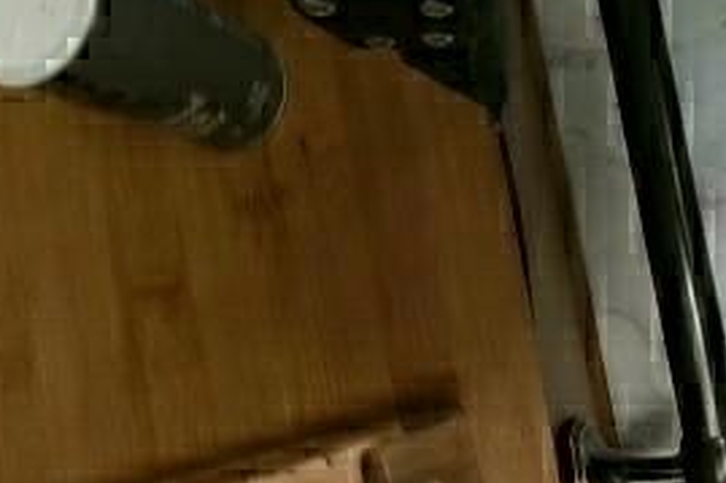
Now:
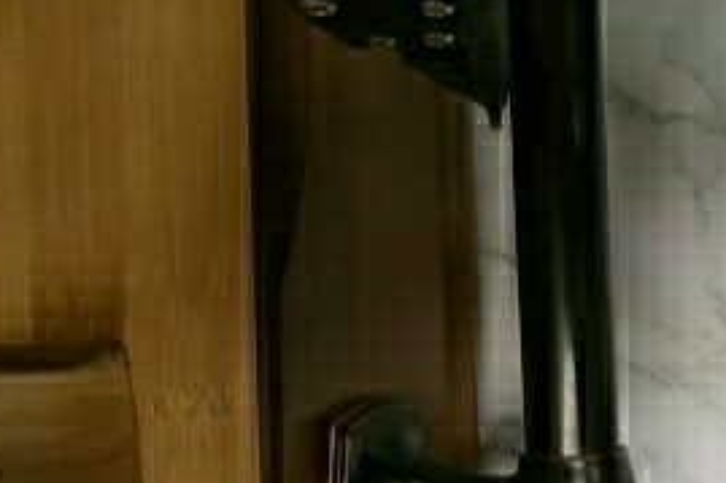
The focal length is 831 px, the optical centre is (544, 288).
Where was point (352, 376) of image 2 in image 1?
[566, 406]
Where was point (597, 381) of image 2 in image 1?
[724, 388]
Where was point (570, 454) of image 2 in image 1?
[715, 435]
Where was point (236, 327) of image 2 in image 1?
[529, 384]
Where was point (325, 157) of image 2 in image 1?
[537, 273]
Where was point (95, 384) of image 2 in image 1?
[458, 427]
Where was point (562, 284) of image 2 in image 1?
[694, 331]
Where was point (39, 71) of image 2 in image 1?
[378, 249]
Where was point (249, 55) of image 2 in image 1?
[513, 226]
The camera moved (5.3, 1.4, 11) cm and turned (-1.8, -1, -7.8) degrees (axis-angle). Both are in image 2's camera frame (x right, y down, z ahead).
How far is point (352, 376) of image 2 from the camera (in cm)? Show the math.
Match in image 1: (566, 406)
Lens distortion: small
Without the rotation = (566, 406) rotated by (1.8, 1, 7.8) degrees = (566, 382)
Shift in x = 566 - 352 = 214 px
Pixels from centre = 566 - 544 = 22 px
Depth = (focal length * move right - pixels from centre * move ahead) / shift = (831 * 5.3 - 22 * 11) / 214 = (4404.3 - 242) / 214 = 4162.3 / 214 = 19.4 cm
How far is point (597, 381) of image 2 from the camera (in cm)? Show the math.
Match in image 1: (724, 388)
Lens distortion: small
Without the rotation = (724, 388) rotated by (1.8, 1, 7.8) degrees = (725, 386)
Shift in x = 725 - 597 = 128 px
Pixels from centre = 725 - 544 = 181 px
Depth = (focal length * move right - pixels from centre * move ahead) / shift = (831 * 5.3 - 181 * 11) / 128 = (4404.3 - 1991) / 128 = 2413.3 / 128 = 18.9 cm
